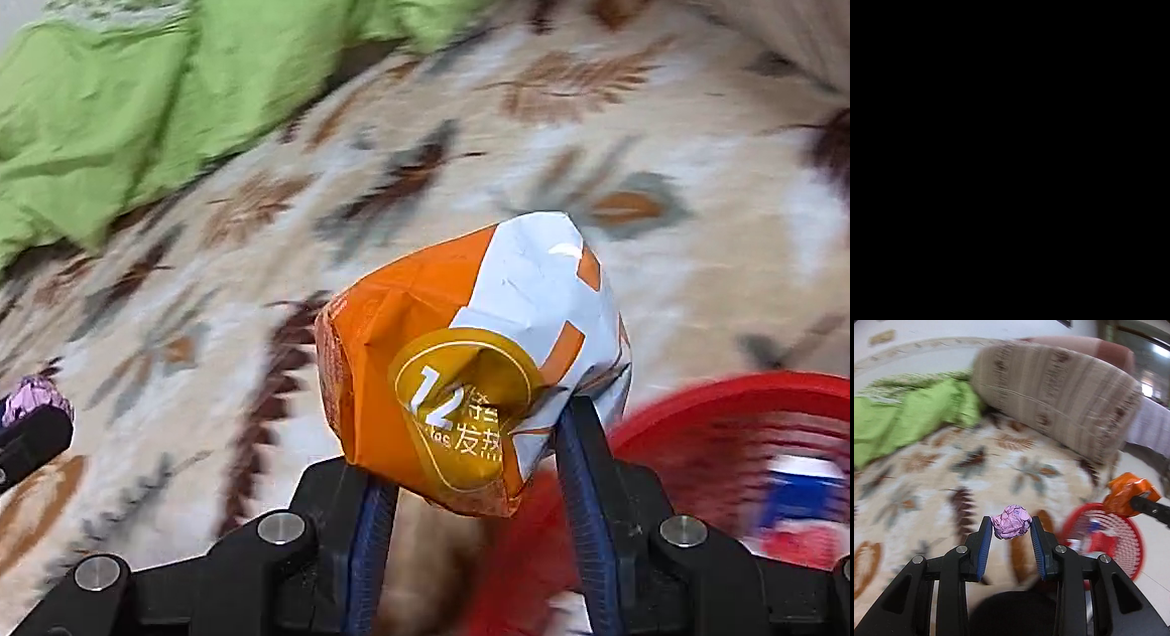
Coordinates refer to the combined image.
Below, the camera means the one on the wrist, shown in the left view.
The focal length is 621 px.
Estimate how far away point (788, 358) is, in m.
0.270
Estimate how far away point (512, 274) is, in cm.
11.0
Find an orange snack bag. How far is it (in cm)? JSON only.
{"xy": [477, 359], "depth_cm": 9.8}
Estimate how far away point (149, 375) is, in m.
0.470
